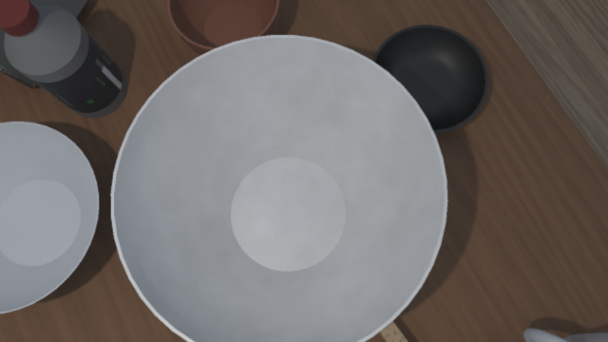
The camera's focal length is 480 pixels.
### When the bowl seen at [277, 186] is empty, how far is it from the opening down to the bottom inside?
About 5 inches

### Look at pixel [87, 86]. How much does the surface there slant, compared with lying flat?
About 90 degrees

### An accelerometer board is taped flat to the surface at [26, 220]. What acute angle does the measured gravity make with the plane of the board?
About 90 degrees

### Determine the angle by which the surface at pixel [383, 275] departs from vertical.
About 27 degrees

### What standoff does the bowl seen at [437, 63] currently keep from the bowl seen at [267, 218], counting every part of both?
About 2 inches

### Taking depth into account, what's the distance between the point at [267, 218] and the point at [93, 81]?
About 8 inches

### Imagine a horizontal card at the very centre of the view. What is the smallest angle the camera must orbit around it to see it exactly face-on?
About 14 degrees

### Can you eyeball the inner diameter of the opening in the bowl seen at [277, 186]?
About 9 inches

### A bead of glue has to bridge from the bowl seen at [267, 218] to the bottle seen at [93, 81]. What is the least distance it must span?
About 3 inches

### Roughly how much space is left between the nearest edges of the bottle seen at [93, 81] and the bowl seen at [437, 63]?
About 10 inches

